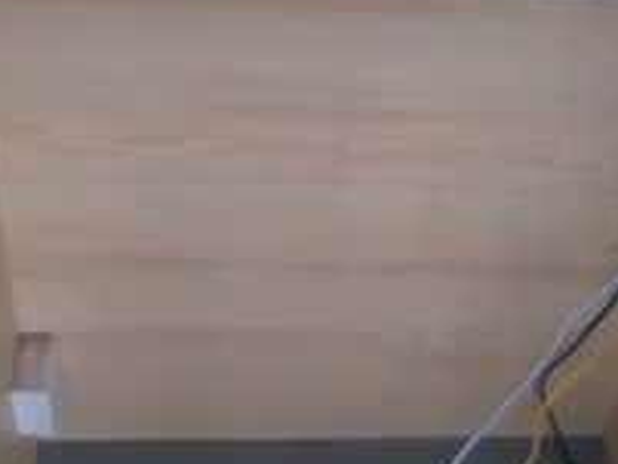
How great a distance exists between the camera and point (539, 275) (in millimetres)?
1120

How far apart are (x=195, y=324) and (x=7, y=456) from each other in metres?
0.241

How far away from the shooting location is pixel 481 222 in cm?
105.9

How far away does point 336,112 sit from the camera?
37.13 inches

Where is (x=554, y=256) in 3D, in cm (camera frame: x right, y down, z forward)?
(26.3, 2.8, 110.3)

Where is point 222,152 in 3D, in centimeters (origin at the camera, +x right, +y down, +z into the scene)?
(-7.9, -7.3, 96.1)

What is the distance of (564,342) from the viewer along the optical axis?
3.953 feet

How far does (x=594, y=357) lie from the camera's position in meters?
1.216

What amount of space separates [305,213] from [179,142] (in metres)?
0.152

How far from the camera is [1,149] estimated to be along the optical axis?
933mm

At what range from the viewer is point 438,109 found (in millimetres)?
955

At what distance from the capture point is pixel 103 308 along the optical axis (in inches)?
43.02

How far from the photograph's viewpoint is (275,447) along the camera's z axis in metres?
1.273

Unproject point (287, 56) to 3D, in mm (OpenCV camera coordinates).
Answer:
(-18, -150, 898)
